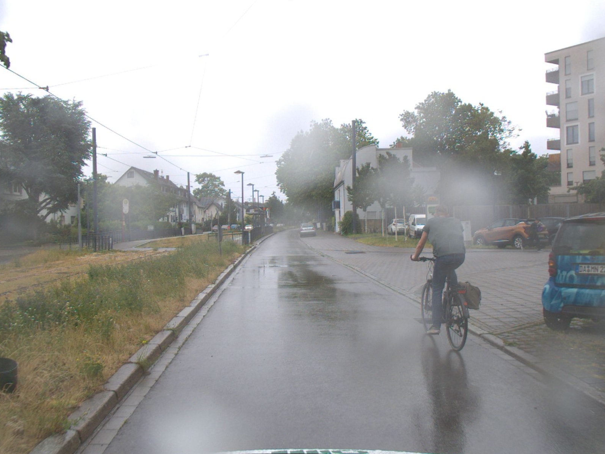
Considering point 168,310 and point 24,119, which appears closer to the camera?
point 168,310

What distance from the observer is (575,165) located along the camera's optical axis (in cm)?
7892

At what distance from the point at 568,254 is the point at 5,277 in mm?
18002

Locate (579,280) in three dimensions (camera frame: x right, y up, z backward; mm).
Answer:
(3652, -679, -8150)

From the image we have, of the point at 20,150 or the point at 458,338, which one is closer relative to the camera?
the point at 458,338

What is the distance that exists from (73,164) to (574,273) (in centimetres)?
4828

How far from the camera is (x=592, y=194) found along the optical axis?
145ft

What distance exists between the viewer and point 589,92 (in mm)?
77365

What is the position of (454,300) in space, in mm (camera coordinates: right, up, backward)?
(1847, -853, -7489)

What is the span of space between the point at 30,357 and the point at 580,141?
82.7 metres

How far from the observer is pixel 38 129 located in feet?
165

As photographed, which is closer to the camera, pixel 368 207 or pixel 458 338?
pixel 458 338

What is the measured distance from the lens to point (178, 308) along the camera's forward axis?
33.7ft

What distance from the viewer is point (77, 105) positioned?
52.1m

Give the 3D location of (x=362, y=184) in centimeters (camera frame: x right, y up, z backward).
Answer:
(576, 384, -5863)

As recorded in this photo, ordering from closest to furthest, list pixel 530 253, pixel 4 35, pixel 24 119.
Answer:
pixel 4 35, pixel 530 253, pixel 24 119

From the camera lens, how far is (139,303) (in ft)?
30.1

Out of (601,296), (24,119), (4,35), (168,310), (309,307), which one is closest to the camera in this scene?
(4,35)

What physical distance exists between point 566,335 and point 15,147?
49.6 meters

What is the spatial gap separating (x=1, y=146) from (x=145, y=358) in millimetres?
49294

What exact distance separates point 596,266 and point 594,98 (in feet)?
255

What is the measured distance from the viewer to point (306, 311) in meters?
10.6

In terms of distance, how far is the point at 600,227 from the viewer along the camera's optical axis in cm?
801
